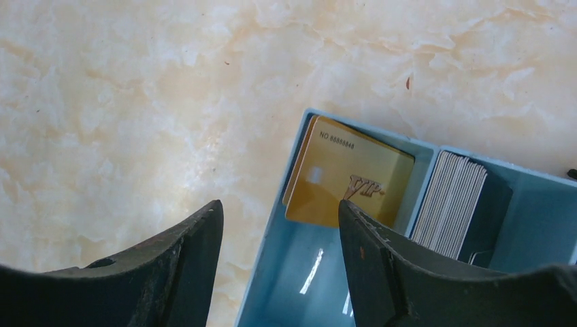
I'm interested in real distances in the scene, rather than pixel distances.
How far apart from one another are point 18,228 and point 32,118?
0.110 meters

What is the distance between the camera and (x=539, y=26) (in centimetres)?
20.7

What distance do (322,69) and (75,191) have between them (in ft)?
0.838

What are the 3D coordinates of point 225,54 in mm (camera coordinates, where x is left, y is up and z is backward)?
(54, 95, -251)

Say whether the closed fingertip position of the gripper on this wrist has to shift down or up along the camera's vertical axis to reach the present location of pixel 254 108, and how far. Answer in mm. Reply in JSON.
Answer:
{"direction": "up", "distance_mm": 68}

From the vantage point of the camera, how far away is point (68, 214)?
0.912 feet

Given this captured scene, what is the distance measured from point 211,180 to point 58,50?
0.205 m

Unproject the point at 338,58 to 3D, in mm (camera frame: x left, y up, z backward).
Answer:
(-40, 85, -233)

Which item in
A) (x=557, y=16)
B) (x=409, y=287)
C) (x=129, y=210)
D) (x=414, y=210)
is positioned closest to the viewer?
(x=409, y=287)

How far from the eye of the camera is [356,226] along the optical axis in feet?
0.371

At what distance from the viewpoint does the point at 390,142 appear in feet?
0.562

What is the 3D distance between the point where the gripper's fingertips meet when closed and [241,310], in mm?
70

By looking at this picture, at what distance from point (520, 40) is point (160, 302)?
271mm

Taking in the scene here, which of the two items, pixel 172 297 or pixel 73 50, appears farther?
pixel 73 50

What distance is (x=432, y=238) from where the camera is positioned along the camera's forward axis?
0.148m

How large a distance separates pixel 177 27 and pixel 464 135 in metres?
0.253

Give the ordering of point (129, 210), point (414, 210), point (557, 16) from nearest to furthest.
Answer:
1. point (414, 210)
2. point (557, 16)
3. point (129, 210)

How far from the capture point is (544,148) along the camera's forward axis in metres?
0.204

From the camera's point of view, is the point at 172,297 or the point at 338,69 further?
the point at 338,69

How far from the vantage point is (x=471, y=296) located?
4.6cm

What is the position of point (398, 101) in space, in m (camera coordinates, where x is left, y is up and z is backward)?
(-0.084, 0.048, -0.224)

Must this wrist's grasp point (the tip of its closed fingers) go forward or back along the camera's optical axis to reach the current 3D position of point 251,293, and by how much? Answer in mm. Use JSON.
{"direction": "forward", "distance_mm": 28}

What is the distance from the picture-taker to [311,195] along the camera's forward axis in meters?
0.159

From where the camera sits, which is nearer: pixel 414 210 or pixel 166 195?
pixel 414 210

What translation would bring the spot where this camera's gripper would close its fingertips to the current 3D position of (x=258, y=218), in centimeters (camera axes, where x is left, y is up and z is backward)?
(2.1, -2.3, -9.3)

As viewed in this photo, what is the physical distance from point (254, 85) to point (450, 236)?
17.9 centimetres

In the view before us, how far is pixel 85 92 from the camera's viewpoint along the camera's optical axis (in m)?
0.277
